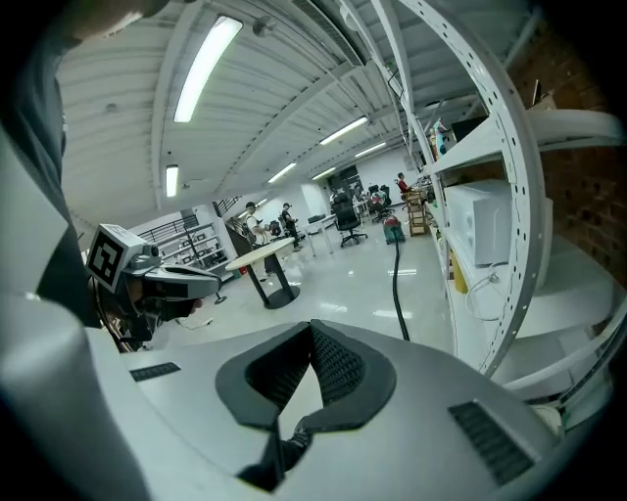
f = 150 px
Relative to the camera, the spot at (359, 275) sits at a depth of 1.96 meters.
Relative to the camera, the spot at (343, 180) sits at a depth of 6.01 meters.
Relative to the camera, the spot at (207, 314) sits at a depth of 2.34 meters.
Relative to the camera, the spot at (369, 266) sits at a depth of 2.08 meters.
